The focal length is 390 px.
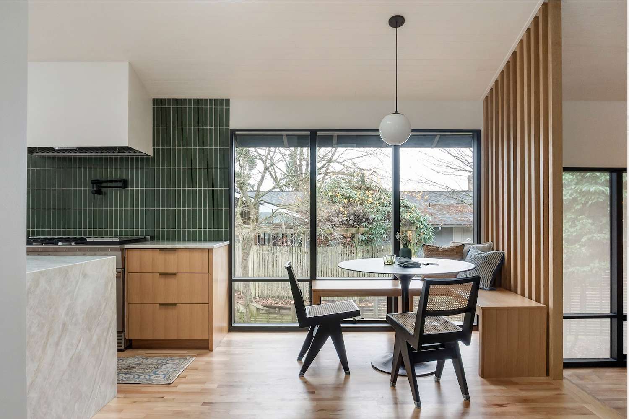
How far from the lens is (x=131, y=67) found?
144 inches

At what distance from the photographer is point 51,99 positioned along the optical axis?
354 centimetres

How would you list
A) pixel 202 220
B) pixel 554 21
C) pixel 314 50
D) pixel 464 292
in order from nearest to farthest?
1. pixel 464 292
2. pixel 554 21
3. pixel 314 50
4. pixel 202 220

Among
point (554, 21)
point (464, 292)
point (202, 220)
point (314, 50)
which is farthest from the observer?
point (202, 220)

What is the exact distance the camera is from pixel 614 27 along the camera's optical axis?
3.04 m

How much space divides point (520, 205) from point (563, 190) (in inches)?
36.2

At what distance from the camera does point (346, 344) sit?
363 centimetres

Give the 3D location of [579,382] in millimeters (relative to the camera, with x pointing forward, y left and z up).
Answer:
(3064, -2061, -1348)

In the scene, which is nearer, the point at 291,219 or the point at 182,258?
the point at 182,258

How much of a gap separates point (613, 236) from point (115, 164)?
495 cm

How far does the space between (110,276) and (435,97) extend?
11.2 feet

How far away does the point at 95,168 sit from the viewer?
4.09 metres

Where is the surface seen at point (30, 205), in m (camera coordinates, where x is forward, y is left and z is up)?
(4.09, 2.95, 0.04)

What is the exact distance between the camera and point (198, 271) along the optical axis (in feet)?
11.4

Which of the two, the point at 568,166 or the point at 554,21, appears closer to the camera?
the point at 554,21

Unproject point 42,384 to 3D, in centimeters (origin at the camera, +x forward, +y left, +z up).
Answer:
(181, 125, -80)

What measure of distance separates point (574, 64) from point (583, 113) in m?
0.67

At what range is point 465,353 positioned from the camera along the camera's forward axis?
3.41m

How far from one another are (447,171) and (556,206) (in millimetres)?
1508

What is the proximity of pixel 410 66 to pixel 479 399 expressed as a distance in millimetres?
2801

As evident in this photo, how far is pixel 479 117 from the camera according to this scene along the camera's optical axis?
418 centimetres

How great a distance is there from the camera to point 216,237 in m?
4.14

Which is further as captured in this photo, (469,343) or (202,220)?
(202,220)
